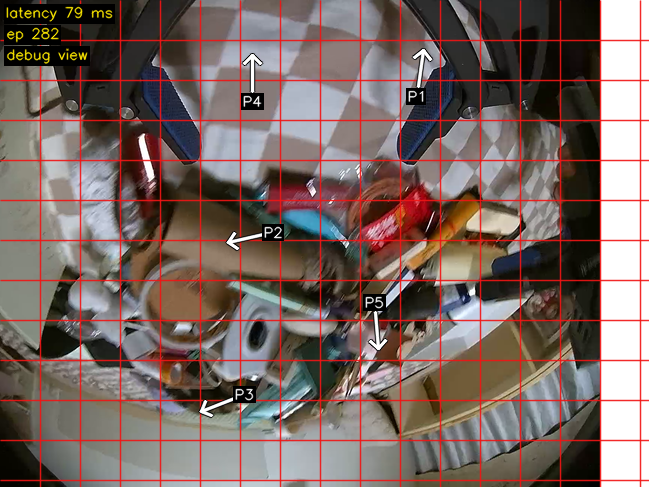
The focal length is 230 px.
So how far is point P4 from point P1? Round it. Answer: 11 cm
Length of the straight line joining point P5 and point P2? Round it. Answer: 22 cm
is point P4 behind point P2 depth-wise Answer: no
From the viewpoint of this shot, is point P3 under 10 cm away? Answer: no
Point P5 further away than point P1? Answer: yes
